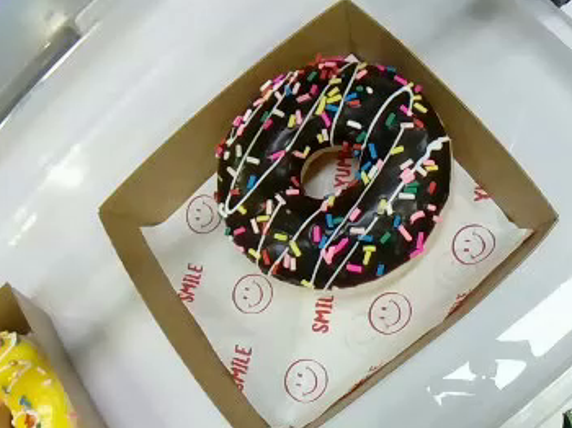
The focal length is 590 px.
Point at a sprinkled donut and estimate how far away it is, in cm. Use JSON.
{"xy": [339, 240], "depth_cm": 21.1}
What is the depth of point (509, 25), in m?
0.25
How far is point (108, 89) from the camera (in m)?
0.28
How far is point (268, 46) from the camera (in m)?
0.27
